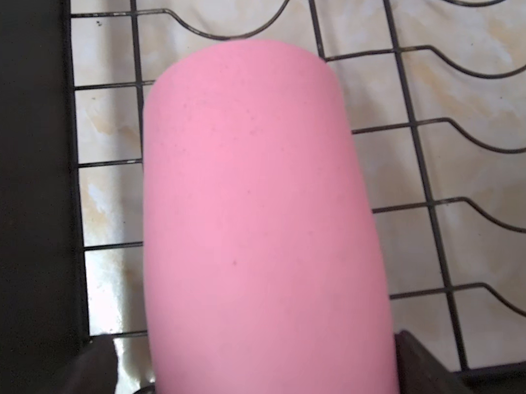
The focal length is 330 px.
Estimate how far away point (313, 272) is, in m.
0.082
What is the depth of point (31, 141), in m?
0.127
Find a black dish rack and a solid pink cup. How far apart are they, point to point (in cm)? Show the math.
Black dish rack: at (39, 281), depth ≈ 12.2 cm
Solid pink cup: at (267, 301), depth ≈ 7.9 cm
Gap in the image plane ≈ 8.3 cm
Depth gap = 12.2 - 7.9 = 4.3 cm
Distance = sqrt(gap in the image plane^2 + depth gap^2) = sqrt(8.3^2 + 4.3^2) = 9.3 cm
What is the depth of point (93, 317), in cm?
16.7
